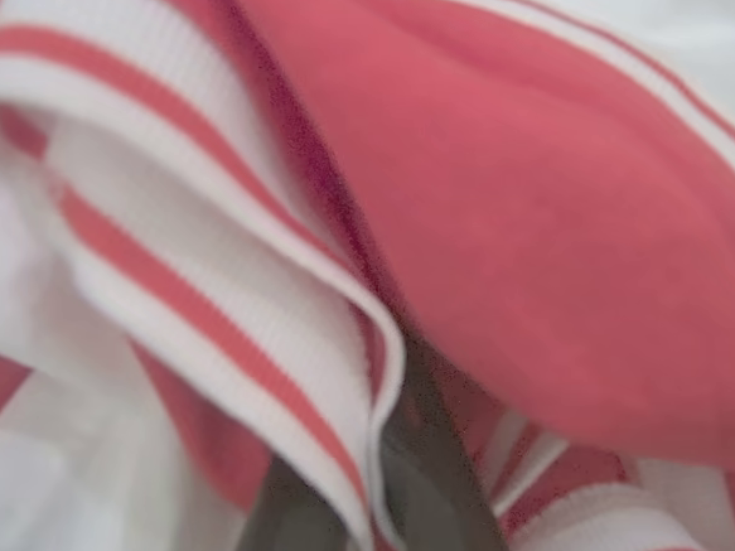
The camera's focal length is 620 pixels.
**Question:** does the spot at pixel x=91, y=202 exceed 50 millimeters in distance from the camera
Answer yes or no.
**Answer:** Yes

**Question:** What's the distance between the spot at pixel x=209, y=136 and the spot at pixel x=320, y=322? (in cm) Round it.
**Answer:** Around 3 centimeters, point to point.

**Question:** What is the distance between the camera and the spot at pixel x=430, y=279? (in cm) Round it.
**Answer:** That's 8 centimeters.

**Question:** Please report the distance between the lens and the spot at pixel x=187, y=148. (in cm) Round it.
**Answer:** 7 centimeters.

